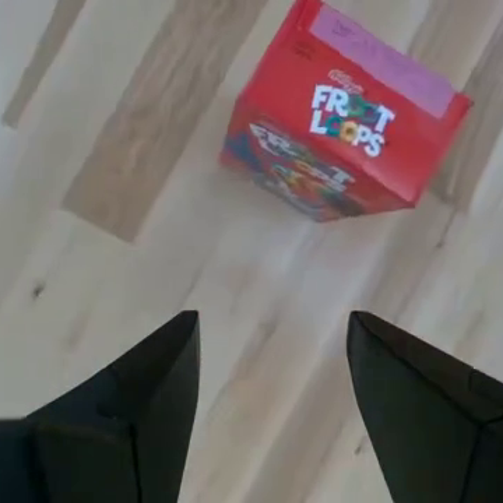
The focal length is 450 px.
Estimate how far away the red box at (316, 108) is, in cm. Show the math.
True size ≈ 7.1 cm
Endpoints: (254, 71), (430, 178)
Size in the image = √((430 - 254)² + (178 - 71)²) = 206 px
Distance = focal length · true size / size in the image = 450 · 7.1 / 206 = 15.5 cm
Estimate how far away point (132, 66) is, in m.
0.263
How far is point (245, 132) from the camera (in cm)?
18.6
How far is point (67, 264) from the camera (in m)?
0.261
